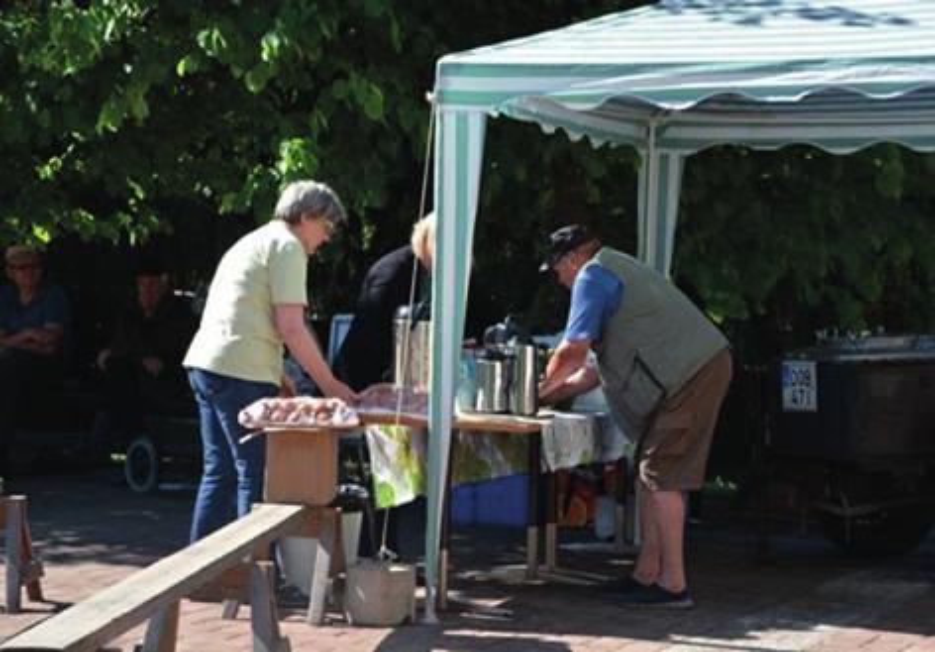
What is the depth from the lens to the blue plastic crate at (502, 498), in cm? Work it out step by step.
Edge pixels: (475, 501), (528, 501)
Actual size parallel to the image plane ≈ 27.9 cm
Size in pixels = 528 - 475 = 53 px
Focal length ≈ 3100 px
Depth = focal length · actual size / size in pixels = 3100 · 27.9 / 53 = 1631.9 cm
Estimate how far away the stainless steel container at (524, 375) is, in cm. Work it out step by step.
Edge pixels: (526, 343), (523, 415)
Actual size parallel to the image plane ≈ 30.3 cm
Size in pixels = √((526 - 523)² + (415 - 343)²) = 72 px
Depth = focal length · actual size / size in pixels = 3100 · 30.3 / 72 = 1304.6 cm
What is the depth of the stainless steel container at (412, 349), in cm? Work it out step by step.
Edge pixels: (408, 317), (407, 388)
Actual size parallel to the image plane ≈ 29.9 cm
Size in pixels = √((408 - 407)² + (388 - 317)²) = 71 px
Depth = focal length · actual size / size in pixels = 3100 · 29.9 / 71 = 1305.5 cm
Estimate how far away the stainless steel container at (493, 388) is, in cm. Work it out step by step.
Edge pixels: (491, 359), (490, 413)
Actual size parallel to the image plane ≈ 22.8 cm
Size in pixels = √((491 - 490)² + (413 - 359)²) = 54 px
Depth = focal length · actual size / size in pixels = 3100 · 22.8 / 54 = 1308.9 cm
